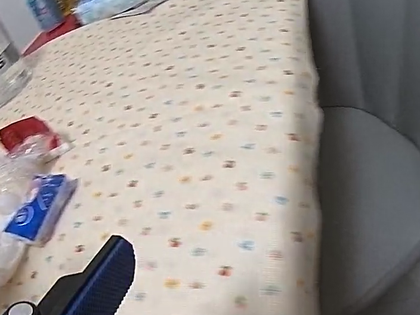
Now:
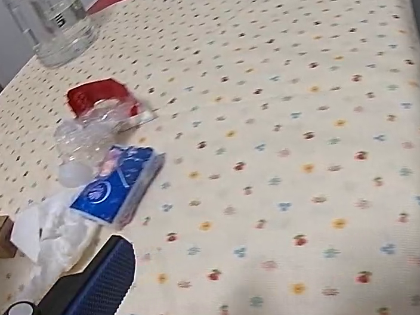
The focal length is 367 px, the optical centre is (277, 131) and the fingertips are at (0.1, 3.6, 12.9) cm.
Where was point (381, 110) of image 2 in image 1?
[253, 121]
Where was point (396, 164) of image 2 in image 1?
[260, 169]
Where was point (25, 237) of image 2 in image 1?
out of view
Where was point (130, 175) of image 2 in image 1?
[47, 199]
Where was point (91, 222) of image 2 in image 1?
[21, 242]
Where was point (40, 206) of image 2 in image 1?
out of view
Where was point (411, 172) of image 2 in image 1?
[273, 175]
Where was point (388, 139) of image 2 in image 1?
[256, 147]
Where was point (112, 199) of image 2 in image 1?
[33, 221]
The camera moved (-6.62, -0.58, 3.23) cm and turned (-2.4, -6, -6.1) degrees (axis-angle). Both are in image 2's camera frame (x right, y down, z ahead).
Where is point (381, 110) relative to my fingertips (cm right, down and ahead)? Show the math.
Same point in image 1: (253, 121)
Lens distortion: small
Without the rotation = (253, 121) rotated by (2.4, 6, 6.1) degrees = (293, 105)
Shift in x = 293 - 381 = -88 px
Pixels from centre = 293 - 277 = 16 px
Depth = (focal length * move right - pixels from centre * move ahead) / shift = (367 * (-6.62) - 16 * 3.23) / (-88) = (-2429.54 - 51.68) / (-88) = -2481.22 / (-88) = 28.2 cm
Right of the camera: about 8.2 cm
Down from the camera: about -1.7 cm
Offset = (right, down, depth) - fingertips = (8.2, -1.7, 28.2) - (0.1, 3.6, 12.9) = (8.1, -5.3, 15.3) cm
Between the fingers? no
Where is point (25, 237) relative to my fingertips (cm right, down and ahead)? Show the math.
Same point in image 1: out of view, so can't triangulate
Depth by eye: about 25.3 cm
Right of the camera: about -21.8 cm
Down from the camera: about 9.2 cm
Offset = (right, down, depth) - fingertips = (-21.8, 9.2, 25.3) - (0.1, 3.6, 12.9) = (-21.9, 5.6, 12.4) cm
Between the fingers? no
